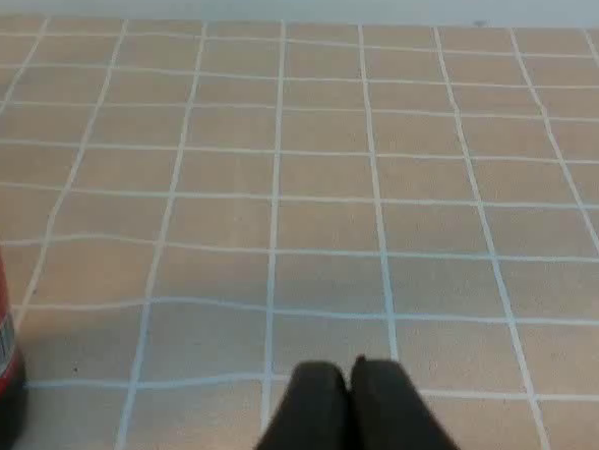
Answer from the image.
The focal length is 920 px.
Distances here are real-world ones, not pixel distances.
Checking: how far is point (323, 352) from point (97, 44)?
0.300 m
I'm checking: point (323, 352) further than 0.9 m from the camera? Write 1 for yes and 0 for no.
0
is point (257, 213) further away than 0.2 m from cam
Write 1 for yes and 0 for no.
1
